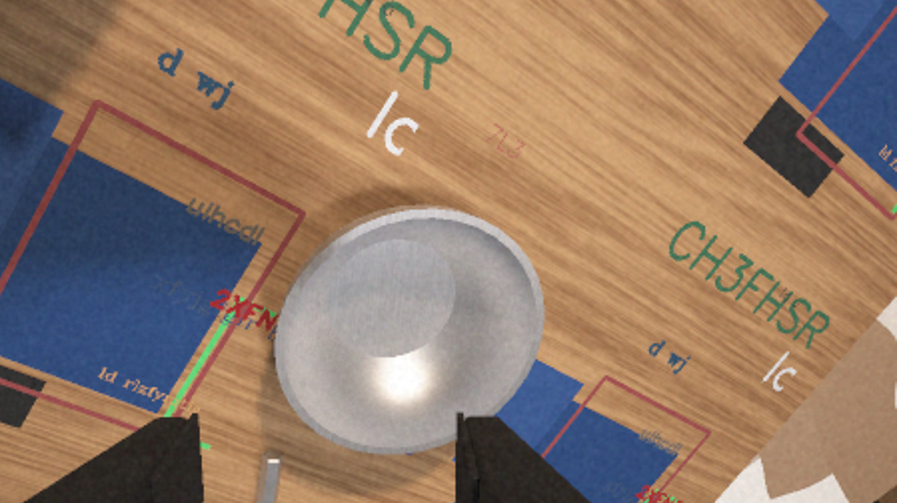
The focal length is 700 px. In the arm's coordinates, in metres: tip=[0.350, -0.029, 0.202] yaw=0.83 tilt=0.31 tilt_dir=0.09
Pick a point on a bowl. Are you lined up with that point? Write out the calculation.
Bowl: at (408, 328)
Spot straight below the gripper: (263, 196)
Error right in the image ≈ 0.051 m
Error up in the image ≈ -0.057 m
Image right, in the arm's axes = (cos(yaw), sin(yaw)) = (cos(0.83), sin(0.83)) = (0.675, 0.738)
Image up, in the arm's axes = (-sin(yaw), cos(yaw)) = (-0.738, 0.675)
Move = error right * image right + error up * image up = 0.051 * (0.675, 0.738) + (-0.057) * (-0.738, 0.675) = (0.076, -0.001) m
New position = tip + move = (0.350, -0.029) + (0.076, -0.001) = (0.426, -0.030) m
Distance to move = sqrt(0.076^2 + (-0.001)^2) = 0.076 m
Lined up (within 0.02 m)? 0.076 >= 0.02, so no
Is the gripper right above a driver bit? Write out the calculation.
Driver bit: at (268, 484)
Spot straight below the gripper: (263, 196)
Error right in the image ≈ -0.008 m
Error up in the image ≈ -0.119 m
Image right, in the arm's axes = (cos(yaw), sin(yaw)) = (cos(0.83), sin(0.83)) = (0.675, 0.738)
Image up, in the arm's axes = (-sin(yaw), cos(yaw)) = (-0.738, 0.675)
Move = error right * image right + error up * image up = -0.008 * (0.675, 0.738) + (-0.119) * (-0.738, 0.675) = (0.082, -0.086) m
New position = tip + move = (0.350, -0.029) + (0.082, -0.086) = (0.432, -0.115) m
Distance to move = sqrt(0.082^2 + (-0.086)^2) = 0.119 m
Lined up (within 0.02 m)? 0.119 >= 0.02, so no
